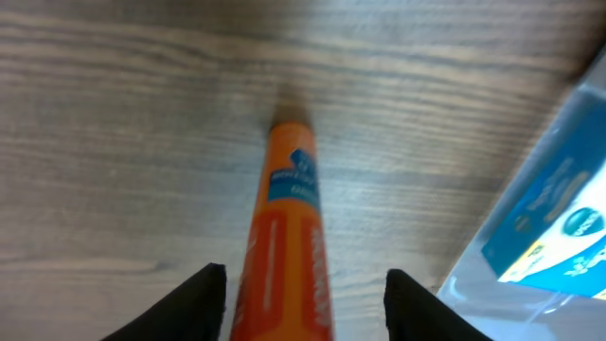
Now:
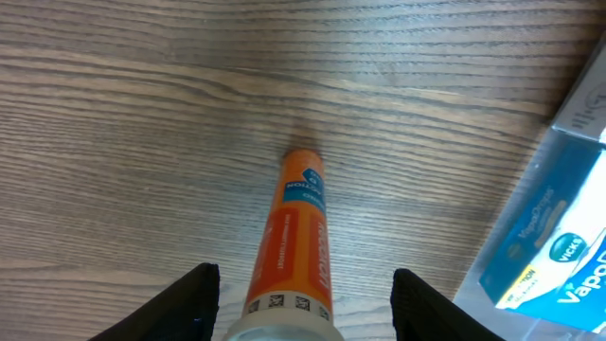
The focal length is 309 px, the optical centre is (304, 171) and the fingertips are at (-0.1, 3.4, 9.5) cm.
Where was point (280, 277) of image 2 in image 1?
[266, 325]
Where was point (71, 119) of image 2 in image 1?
[6, 96]
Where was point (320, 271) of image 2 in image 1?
[316, 303]
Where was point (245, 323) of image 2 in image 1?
out of view
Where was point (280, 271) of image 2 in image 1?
[266, 314]
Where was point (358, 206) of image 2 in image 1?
[354, 182]
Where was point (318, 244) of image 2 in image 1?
[312, 262]
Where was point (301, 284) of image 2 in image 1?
[293, 331]
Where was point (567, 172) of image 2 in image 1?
[590, 140]
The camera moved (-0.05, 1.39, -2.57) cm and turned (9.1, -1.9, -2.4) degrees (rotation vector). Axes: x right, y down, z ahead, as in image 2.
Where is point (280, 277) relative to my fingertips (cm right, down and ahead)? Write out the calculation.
Match in image 1: (266, 325)
Lens distortion: small
Without the rotation = (266, 325) rotated by (-9.1, 1.9, 2.4) degrees = (265, 390)
Shift in y = 390 − 277 = 113 px
Pixels from centre = 390 − 171 = 219 px
Depth = (focal length × move down − pixels from centre × move ahead) ÷ shift = (309 × 1.39 − 219 × (-2.57)) ÷ 113 = (429.51 − (-562.83)) ÷ 113 = 992.34 ÷ 113 = 8.8 cm
Right of the camera = (x − centre x) × depth ÷ focal length = (280 − 304) × 8.8 ÷ 309 = -0.7 cm
Down from the camera = (y − centre y) × depth ÷ focal length = (277 − 171) × 8.8 ÷ 309 = 3.0 cm
Offset = (right, down, depth) − fingertips = (-0.7, 3.0, 8.8) − (-0.1, 3.4, 9.5) = (-0.6, -0.4, -0.7) cm
Would closing now pinch that exact spot? yes
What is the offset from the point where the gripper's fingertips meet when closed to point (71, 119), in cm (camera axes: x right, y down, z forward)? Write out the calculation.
Match in image 1: (6, 96)
Lens distortion: small
Without the rotation = (6, 96) rotated by (-9.1, 1.9, 2.4) degrees = (35, 137)
Shift in x = 35 − 71 = -36 px
Pixels from centre = 35 − 304 = -269 px
Depth = (focal length × move right − pixels from centre × move ahead) ÷ shift = (309 × (-0.05) − (-269) × (-2.57)) ÷ (-36) = (-15.45 − 691.33) ÷ (-36) = -706.78 ÷ (-36) = 19.6 cm
Right of the camera ≈ -15.0 cm
Down from the camera ≈ -3.3 cm
Offset = (right, down, depth) − fingertips = (-15.0, -3.3, 19.6) − (-0.1, 3.4, 9.5) = (-14.9, -6.7, 10.1) cm
Would closing now pinch that exact spot? no
